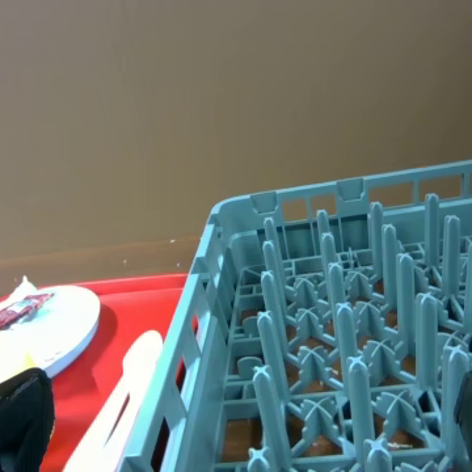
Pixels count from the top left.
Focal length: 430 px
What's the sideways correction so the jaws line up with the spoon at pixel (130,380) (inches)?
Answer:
left 4.2 inches
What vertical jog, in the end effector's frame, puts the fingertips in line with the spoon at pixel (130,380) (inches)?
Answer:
down 7.5 inches
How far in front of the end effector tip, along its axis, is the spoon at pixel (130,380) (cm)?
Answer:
20.2 centimetres
